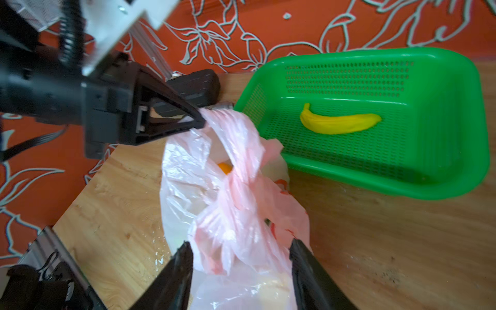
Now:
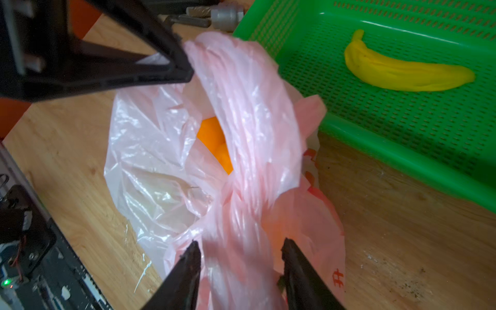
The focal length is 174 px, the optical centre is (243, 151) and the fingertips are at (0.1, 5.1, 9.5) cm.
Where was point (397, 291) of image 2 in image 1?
[379, 280]
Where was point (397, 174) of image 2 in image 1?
[355, 189]
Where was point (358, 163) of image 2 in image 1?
[326, 187]
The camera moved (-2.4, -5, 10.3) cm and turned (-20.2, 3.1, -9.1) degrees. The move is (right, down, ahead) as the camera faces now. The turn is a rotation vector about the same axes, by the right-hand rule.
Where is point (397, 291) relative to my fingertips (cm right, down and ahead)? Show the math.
In image 1: (379, 280)
Lens distortion: small
Without the rotation = (379, 280) rotated by (20.2, -3.1, 9.1) degrees = (330, 214)
Disparity in y = 214 − 291 = -77 px
Pixels from centre = 214 − 151 = 63 px
Depth = (focal length × move down − pixels from centre × move ahead) / disparity = (174 × (-5) − 63 × 10.3) / (-77) = (-870 − 648.9) / (-77) = -1518.9 / (-77) = 19.7 cm
Right of the camera ≈ 17.6 cm
Down from the camera ≈ 14.8 cm
Offset = (right, down, depth) − fingertips = (17.6, 14.8, 19.7) − (0.1, 5.1, 9.5) = (17.5, 9.7, 10.2) cm
If I closed now, would that point be between the fingertips? no
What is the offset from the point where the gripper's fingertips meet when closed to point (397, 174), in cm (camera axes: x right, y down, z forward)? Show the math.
In image 1: (355, 189)
Lens distortion: small
Without the rotation = (355, 189) rotated by (20.2, -3.1, 9.1) degrees = (337, 142)
Disparity in x = 337 − 397 = -60 px
Pixels from centre = 337 − 243 = 94 px
Depth = (focal length × move right − pixels from centre × move ahead) / disparity = (174 × (-2.4) − 94 × 10.3) / (-60) = (-417.6 − 968.2) / (-60) = -1385.8 / (-60) = 23.1 cm
Right of the camera ≈ 20.6 cm
Down from the camera ≈ 2.8 cm
Offset = (right, down, depth) − fingertips = (20.6, 2.8, 23.1) − (0.1, 5.1, 9.5) = (20.5, -2.3, 13.6) cm
If I closed now, would that point be between the fingertips? no
